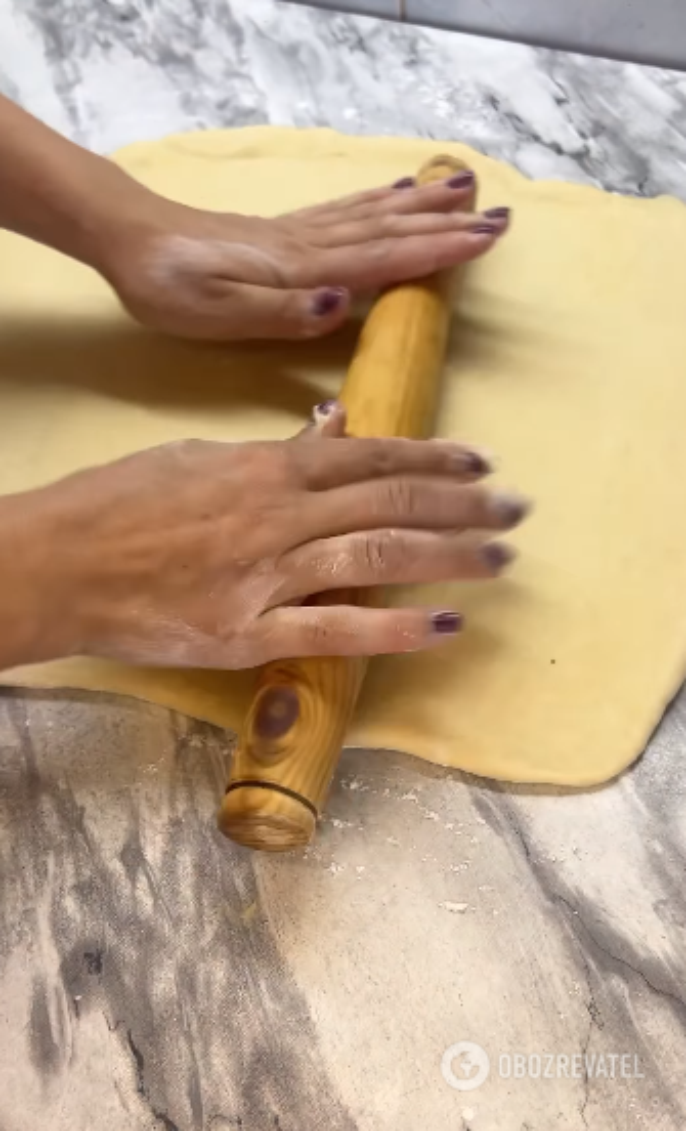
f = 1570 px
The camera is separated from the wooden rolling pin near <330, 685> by 644 mm.
